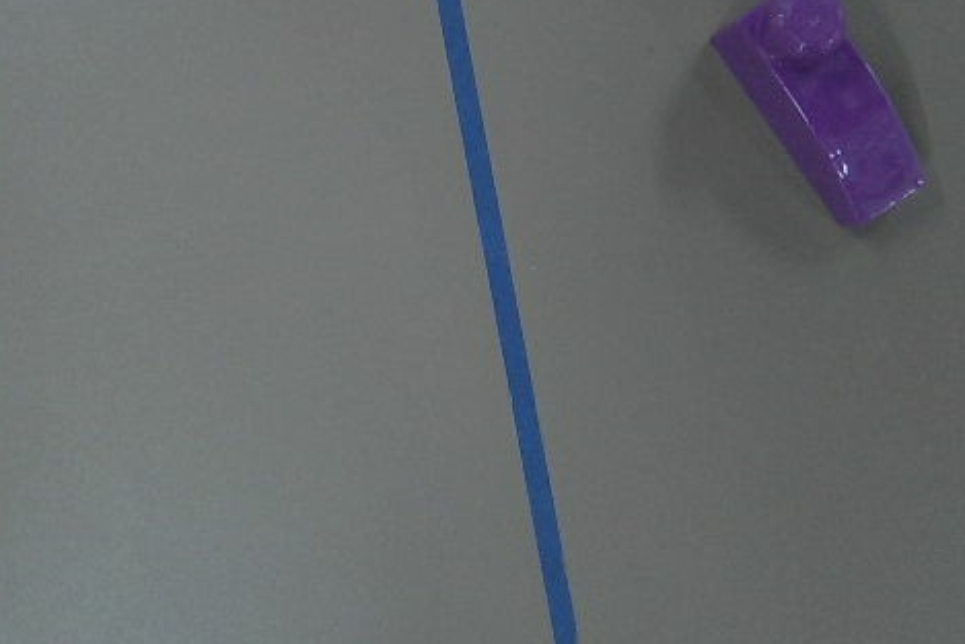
Tell me if the purple block would slide into a 100 mm opening without touching the sides. Answer yes or no.
Answer:
yes
Quick question, how long is the purple block (mm)?
Answer:
~93 mm
